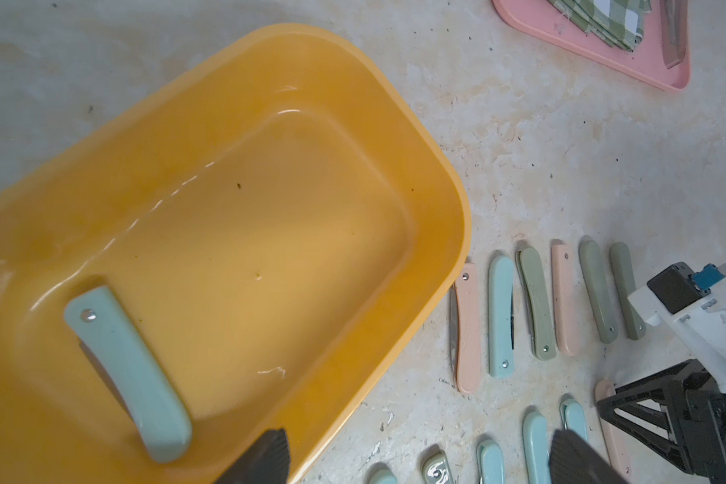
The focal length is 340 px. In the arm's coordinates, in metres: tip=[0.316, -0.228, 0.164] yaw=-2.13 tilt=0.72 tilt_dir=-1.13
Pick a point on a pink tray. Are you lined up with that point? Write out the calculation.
Pink tray: pixel (526, 11)
Going straight down, the gripper lands at: (311, 348)
Error right in the image ≈ 0.198 m
Error up in the image ≈ 0.294 m
Image right, in the arm's axes = (cos(yaw), sin(yaw)) = (cos(-2.13), sin(-2.13)) = (-0.531, -0.848)
Image up, in the arm's axes = (-sin(yaw), cos(yaw)) = (0.848, -0.531)
Move = error right × image right + error up × image up = 0.198 × (-0.531, -0.848) + 0.294 × (0.848, -0.531) = (0.144, -0.324) m
Goal = tip + move = (0.316, -0.228) + (0.144, -0.324) = (0.460, -0.552) m
Length of the move = √(0.144² + (-0.324)²) = 0.355 m
Lined up (within 0.02 m)? 0.355 ≥ 0.02, so no
